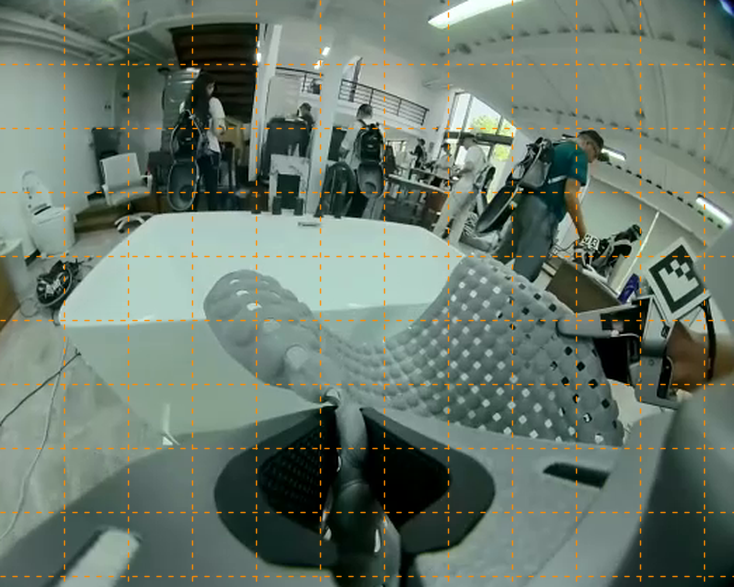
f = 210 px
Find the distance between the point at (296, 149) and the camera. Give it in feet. About 7.9 ft
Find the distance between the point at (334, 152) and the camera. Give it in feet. About 8.9 ft
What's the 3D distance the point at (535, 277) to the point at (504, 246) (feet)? About 1.2 ft
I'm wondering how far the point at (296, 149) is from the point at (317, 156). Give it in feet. About 1.1 ft
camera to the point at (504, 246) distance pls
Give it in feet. About 5.2 ft
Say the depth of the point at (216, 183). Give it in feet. About 5.5 ft
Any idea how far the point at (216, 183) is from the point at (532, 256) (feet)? About 9.0 ft
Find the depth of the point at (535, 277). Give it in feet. About 4.4 ft
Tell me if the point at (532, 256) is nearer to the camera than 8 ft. Yes
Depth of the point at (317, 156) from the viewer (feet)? About 8.7 ft
